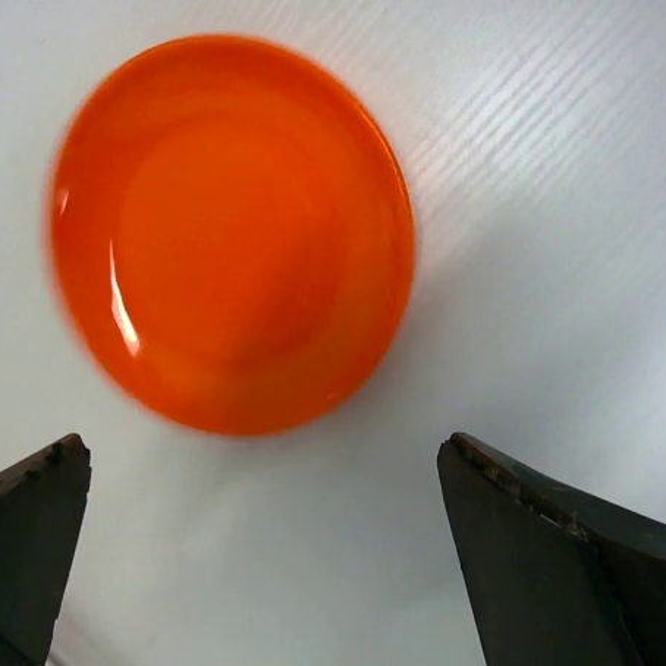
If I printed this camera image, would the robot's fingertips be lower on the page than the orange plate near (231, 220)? Yes.
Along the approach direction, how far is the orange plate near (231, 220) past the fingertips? Approx. 9.8 centimeters.
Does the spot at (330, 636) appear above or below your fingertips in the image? Below.
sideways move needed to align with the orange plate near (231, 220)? Left by 1.1 centimeters.
